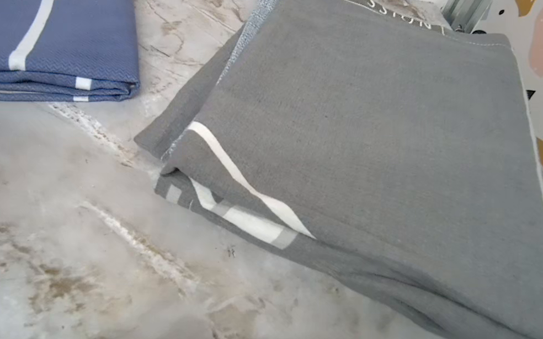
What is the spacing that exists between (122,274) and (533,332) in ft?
0.592

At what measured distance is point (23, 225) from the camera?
0.528 feet

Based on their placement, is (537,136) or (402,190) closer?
(402,190)

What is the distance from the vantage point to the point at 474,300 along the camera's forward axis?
0.164 metres

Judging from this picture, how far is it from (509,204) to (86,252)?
0.218m

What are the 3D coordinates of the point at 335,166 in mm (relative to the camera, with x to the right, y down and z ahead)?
(33, -1, 196)

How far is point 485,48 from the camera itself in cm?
31.5

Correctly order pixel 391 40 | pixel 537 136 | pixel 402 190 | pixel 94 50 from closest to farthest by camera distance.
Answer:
pixel 402 190 → pixel 94 50 → pixel 391 40 → pixel 537 136

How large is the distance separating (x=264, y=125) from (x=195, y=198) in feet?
0.170

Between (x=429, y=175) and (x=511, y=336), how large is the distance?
3.25 inches

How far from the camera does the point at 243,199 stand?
0.163 metres

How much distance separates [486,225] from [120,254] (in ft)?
0.598

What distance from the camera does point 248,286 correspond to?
0.168 meters

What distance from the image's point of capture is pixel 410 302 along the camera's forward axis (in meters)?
0.168

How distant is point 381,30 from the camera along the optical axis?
0.999 feet

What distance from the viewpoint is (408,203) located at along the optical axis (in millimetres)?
193

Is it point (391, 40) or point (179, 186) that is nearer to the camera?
point (179, 186)

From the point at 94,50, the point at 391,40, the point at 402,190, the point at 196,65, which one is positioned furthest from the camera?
the point at 391,40

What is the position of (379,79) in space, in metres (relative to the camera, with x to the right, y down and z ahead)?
(0.072, -0.055, 0.260)

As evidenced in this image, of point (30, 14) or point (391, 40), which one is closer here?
point (30, 14)

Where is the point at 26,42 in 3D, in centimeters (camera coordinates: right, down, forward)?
(-14.2, -6.8, 21.3)

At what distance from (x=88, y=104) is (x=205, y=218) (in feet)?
0.328

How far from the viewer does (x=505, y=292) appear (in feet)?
0.563
